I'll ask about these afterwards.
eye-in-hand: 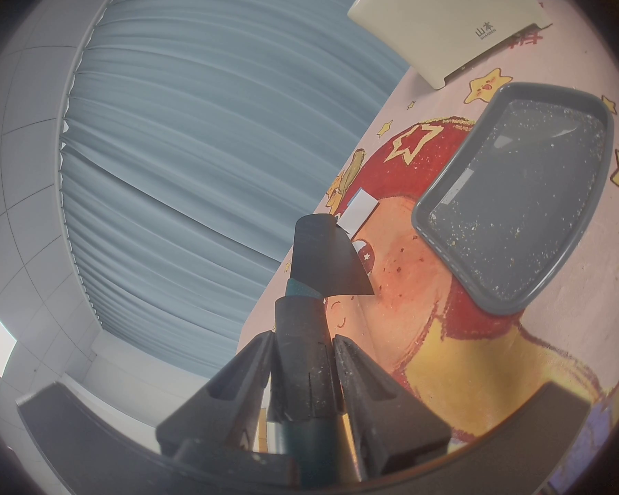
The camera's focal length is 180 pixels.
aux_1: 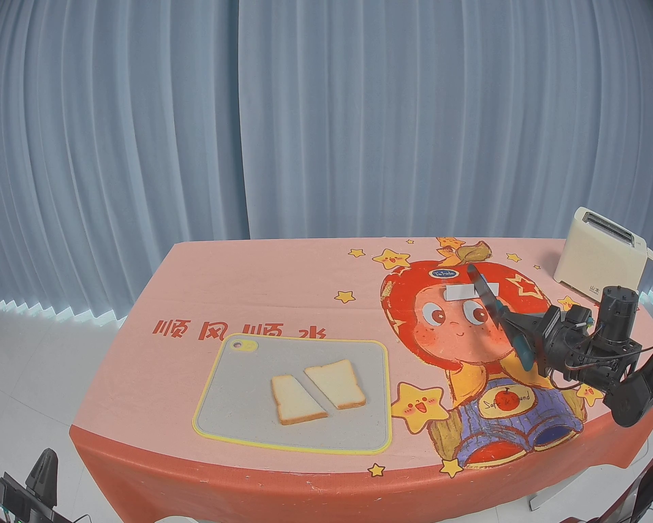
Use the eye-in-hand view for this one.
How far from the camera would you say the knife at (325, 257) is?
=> 13.8 centimetres
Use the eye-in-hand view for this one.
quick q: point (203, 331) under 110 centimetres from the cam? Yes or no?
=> No
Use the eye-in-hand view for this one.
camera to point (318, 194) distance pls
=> 94.4 centimetres
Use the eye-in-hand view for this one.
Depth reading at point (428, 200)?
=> 12.6 centimetres
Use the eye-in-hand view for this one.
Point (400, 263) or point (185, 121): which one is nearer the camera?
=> Point (400, 263)
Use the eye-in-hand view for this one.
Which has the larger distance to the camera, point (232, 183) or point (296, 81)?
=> Point (232, 183)
